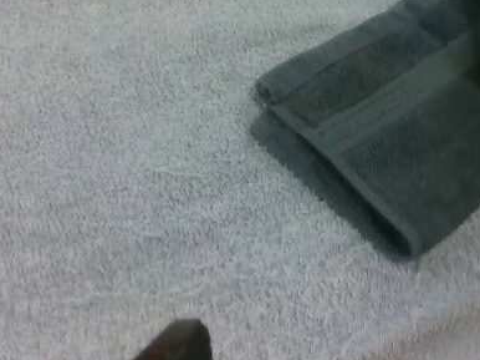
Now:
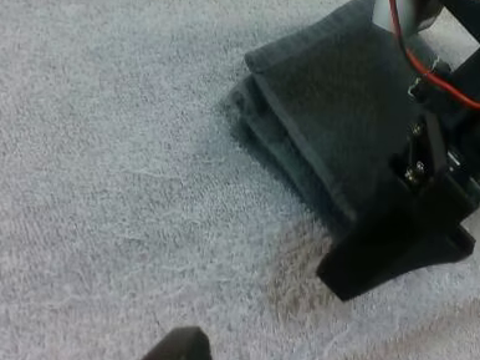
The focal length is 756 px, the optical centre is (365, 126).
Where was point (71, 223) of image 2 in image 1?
[92, 220]
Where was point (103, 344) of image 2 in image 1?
[124, 341]
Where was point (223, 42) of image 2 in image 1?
[242, 42]
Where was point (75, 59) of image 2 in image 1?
[96, 58]
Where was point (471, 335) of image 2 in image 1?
out of view
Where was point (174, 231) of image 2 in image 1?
[194, 229]
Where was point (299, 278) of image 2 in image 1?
[317, 276]
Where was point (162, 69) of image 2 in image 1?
[182, 68]
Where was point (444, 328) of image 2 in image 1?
[462, 327]
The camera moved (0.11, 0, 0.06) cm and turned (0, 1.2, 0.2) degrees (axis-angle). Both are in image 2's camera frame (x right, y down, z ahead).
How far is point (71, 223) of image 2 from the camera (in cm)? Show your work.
In image 1: (92, 220)
Lens distortion: small
Without the rotation = (92, 220) rotated by (0, -1.2, -0.2) degrees = (74, 222)
Shift in x = 74 - 71 = 3 px, too small to triangulate
Estimated depth ~ 29.8 cm
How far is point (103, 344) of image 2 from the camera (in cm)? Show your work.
In image 1: (124, 341)
Lens distortion: small
Without the rotation = (124, 341) rotated by (0, -1.2, -0.2) degrees = (107, 343)
Shift in x = 107 - 103 = 4 px, too small to triangulate
Estimated depth ~ 27.8 cm
